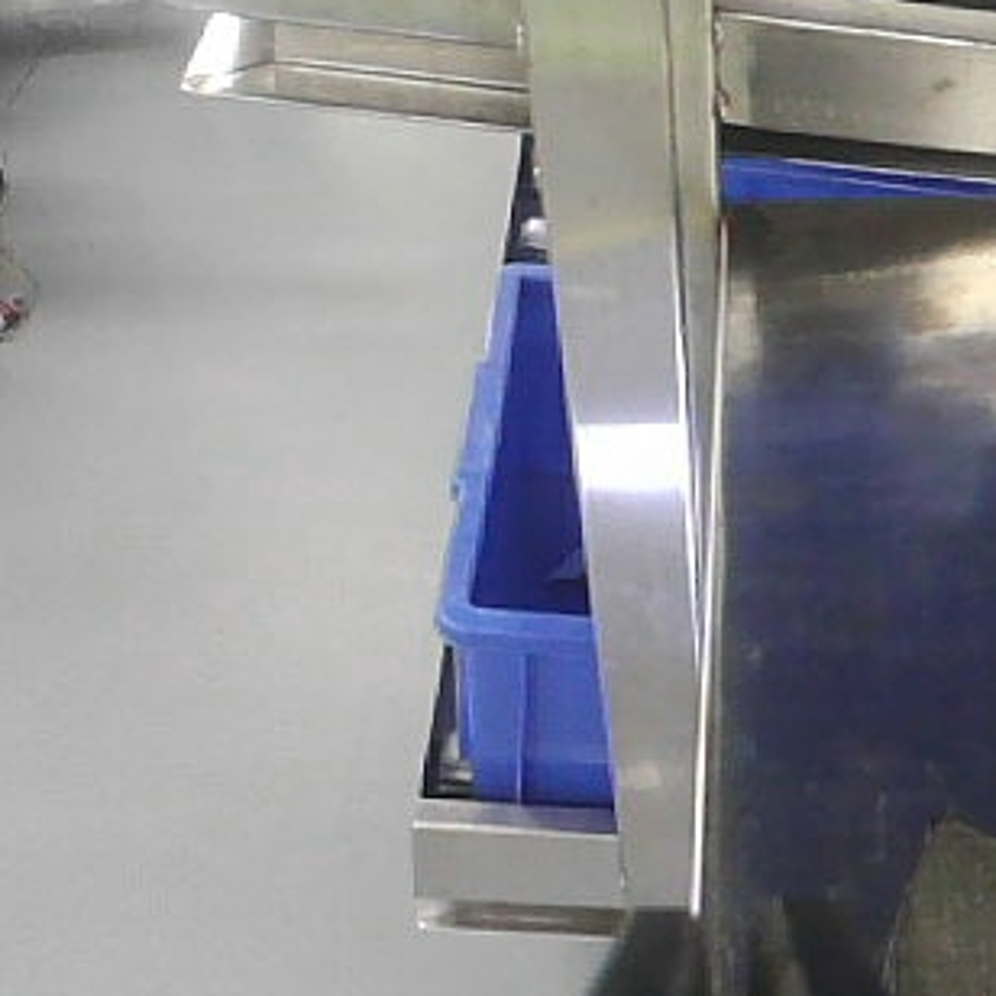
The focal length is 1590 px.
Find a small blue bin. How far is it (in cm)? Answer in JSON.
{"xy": [512, 619], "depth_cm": 81.8}
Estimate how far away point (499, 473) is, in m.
0.92
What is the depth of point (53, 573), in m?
1.54
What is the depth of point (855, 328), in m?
0.52
